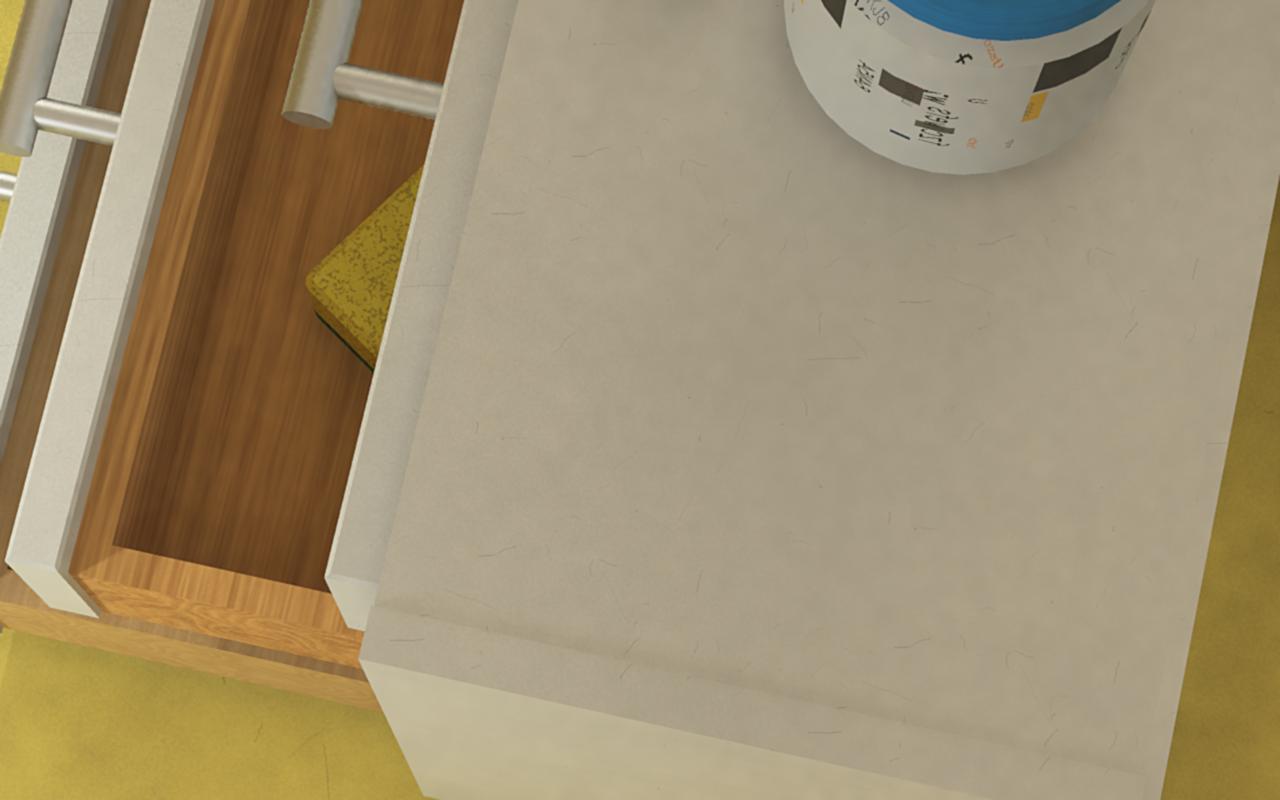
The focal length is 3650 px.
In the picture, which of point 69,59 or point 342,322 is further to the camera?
point 69,59

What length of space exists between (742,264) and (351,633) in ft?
0.48

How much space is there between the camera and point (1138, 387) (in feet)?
2.33

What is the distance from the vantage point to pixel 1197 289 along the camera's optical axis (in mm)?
716

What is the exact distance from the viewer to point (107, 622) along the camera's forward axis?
2.921 ft

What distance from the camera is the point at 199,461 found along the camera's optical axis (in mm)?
871

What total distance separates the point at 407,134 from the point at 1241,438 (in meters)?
0.24

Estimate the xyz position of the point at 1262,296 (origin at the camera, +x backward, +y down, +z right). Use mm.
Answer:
(-980, -28, 167)

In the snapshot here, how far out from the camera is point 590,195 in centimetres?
71.8

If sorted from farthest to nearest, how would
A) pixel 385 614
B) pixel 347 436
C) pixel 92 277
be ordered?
1. pixel 347 436
2. pixel 92 277
3. pixel 385 614

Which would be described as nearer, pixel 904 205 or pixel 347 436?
pixel 904 205

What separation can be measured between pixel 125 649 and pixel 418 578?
25.0 cm

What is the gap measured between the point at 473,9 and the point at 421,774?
0.761 ft

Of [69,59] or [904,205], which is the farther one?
[69,59]

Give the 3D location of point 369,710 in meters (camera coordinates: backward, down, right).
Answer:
(-0.955, 0.081, -0.071)

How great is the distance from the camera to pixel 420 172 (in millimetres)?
855

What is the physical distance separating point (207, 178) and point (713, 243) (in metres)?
0.16

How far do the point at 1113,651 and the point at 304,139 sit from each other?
0.910ft

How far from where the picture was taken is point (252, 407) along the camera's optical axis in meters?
0.87

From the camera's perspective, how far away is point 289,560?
86.6 cm

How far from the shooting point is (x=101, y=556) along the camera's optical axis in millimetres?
811

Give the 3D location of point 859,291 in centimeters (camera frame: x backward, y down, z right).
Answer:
(-71.5, -2.1, 4.3)

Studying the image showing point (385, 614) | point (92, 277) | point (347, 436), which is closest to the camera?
point (385, 614)
